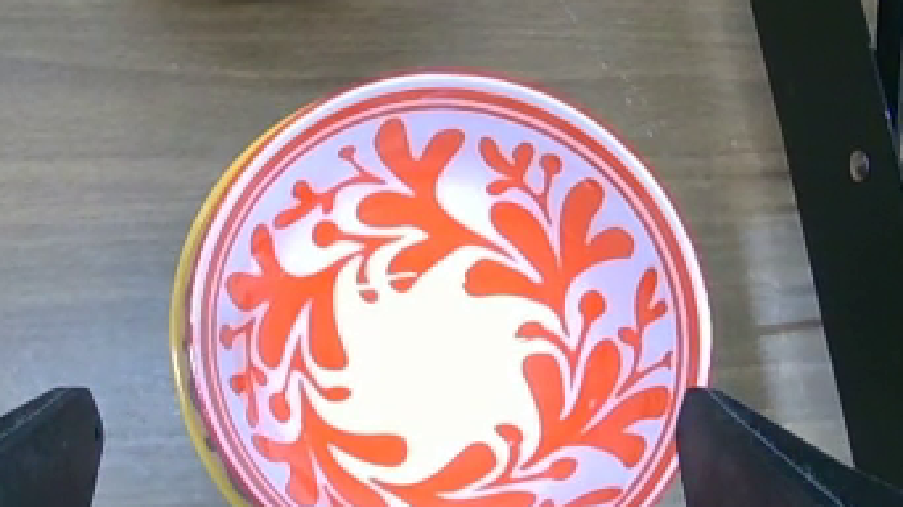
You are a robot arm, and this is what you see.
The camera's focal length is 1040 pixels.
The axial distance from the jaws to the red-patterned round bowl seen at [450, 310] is 9 centimeters.
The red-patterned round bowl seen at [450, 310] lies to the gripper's right.
